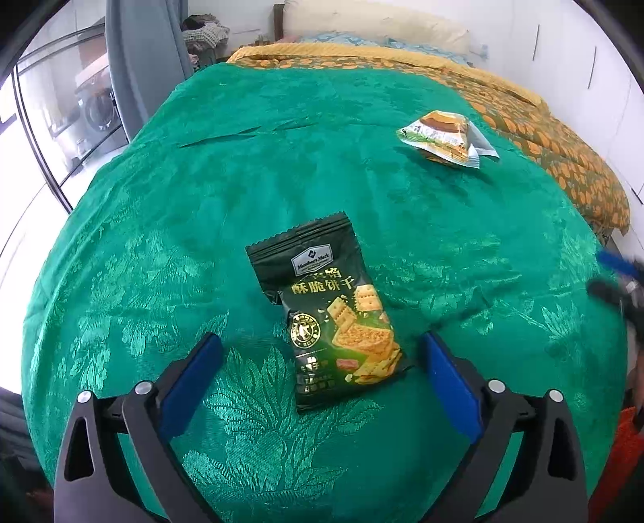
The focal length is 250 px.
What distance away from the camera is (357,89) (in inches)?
14.28

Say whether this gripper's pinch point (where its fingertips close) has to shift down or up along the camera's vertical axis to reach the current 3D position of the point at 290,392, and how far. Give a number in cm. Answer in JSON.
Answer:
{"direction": "down", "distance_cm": 1.9}

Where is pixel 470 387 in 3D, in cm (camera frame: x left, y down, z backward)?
(-5.0, 3.9, -6.5)

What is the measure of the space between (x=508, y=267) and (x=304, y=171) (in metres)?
0.178

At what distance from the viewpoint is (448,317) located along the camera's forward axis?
0.389 feet

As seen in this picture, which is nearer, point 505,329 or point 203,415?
point 203,415

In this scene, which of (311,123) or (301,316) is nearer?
(301,316)

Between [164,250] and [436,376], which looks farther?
[164,250]

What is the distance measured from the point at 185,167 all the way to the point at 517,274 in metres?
0.309

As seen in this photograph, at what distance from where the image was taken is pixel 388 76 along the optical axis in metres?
0.459

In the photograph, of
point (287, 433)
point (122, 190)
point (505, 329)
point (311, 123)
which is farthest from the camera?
point (311, 123)

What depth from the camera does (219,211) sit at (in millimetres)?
169

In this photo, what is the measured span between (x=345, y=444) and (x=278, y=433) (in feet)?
0.095

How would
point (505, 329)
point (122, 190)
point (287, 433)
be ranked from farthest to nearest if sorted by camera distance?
point (122, 190) > point (505, 329) > point (287, 433)

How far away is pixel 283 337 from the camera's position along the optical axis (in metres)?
0.115

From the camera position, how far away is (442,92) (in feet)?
1.330

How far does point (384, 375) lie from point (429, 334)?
29mm

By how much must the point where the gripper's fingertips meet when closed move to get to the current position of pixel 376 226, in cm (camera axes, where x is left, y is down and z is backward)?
(-3.7, -6.4, -2.8)

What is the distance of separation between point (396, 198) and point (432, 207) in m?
0.029

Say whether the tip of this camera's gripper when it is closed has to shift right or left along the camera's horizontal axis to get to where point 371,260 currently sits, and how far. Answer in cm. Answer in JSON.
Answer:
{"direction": "right", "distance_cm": 3.0}

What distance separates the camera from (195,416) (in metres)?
0.090

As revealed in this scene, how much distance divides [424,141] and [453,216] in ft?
0.283

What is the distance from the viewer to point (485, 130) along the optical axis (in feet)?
1.019

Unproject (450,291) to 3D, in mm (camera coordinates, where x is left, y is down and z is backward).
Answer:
(-74, 12, -128)

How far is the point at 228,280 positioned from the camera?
134mm

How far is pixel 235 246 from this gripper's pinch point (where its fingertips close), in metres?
0.075

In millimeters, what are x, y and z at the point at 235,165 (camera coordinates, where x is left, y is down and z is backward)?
(80, -98, -206)
